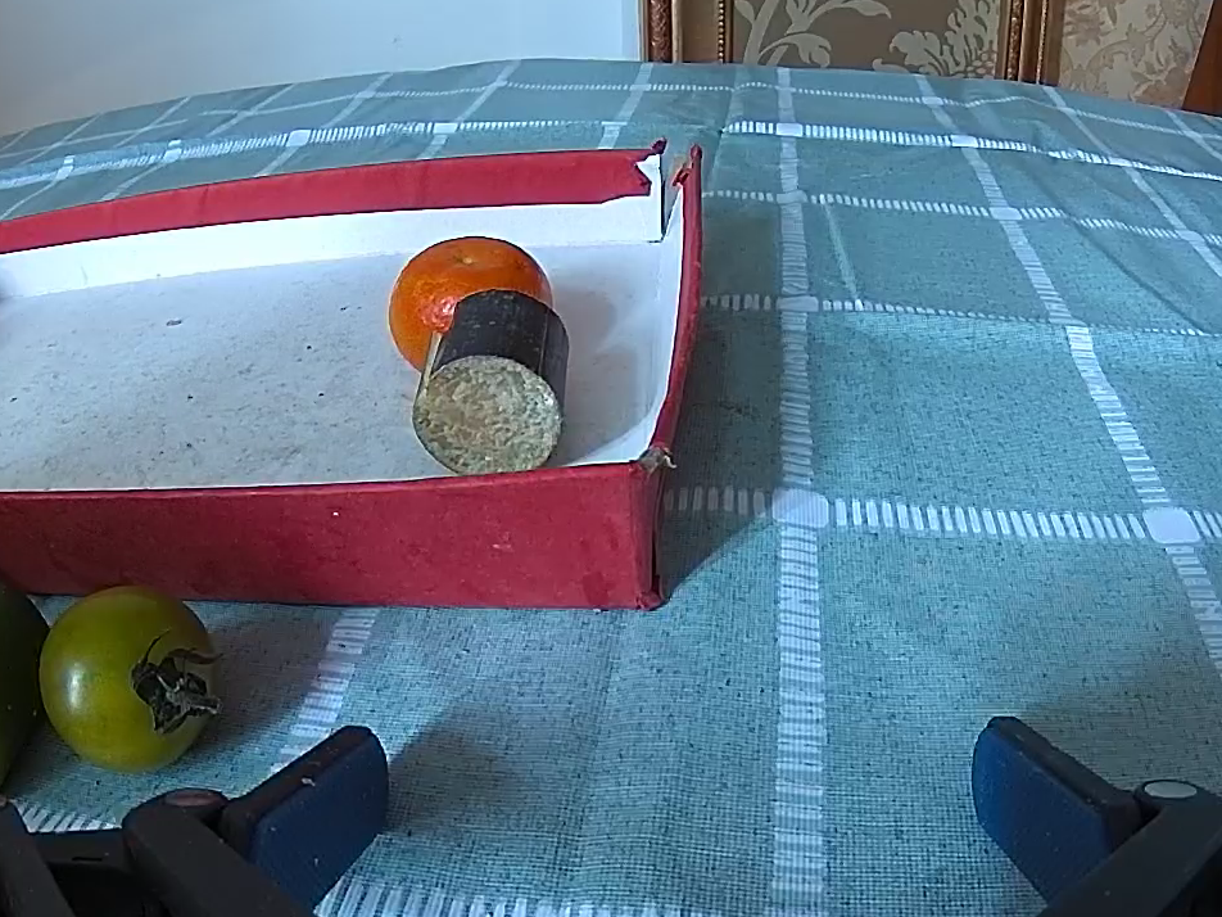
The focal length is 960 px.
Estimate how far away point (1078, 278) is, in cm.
32.4
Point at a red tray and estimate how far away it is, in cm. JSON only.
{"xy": [152, 388], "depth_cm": 26.1}
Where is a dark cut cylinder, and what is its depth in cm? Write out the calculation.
Pixel: (487, 405)
Edges: (423, 375), (563, 390)
Apparent size = sqrt((563 - 423)^2 + (390 - 375)^2) = 141 px
True size: about 3.1 cm
Depth = focal length * true size / apparent size = 960 * 3.1 / 141 = 21.1 cm
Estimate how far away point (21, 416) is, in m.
0.251
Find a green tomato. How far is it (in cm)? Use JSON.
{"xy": [130, 689], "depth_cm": 14.1}
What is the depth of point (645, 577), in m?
0.184
